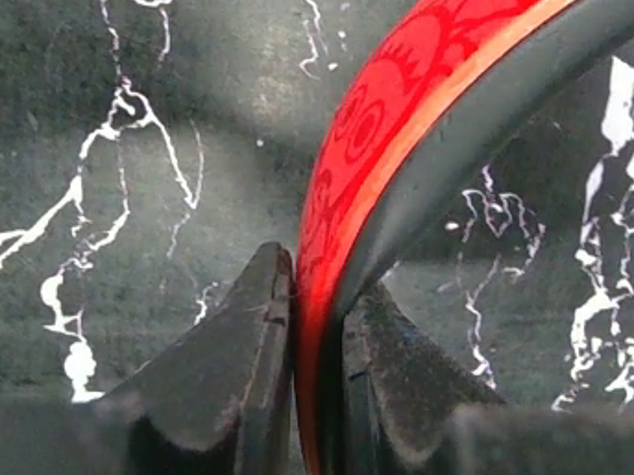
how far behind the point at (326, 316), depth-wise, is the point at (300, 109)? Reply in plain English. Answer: 11.4 cm more distance.
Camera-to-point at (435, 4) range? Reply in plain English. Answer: Somewhere near 11.0 cm.
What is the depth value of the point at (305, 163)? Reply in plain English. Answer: Estimated at 23.1 cm.
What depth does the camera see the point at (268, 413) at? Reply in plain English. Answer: 7.9 cm.
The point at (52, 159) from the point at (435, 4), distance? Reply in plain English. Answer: 13.7 cm or so.
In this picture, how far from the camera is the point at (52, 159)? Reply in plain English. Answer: I'd say 21.5 cm.
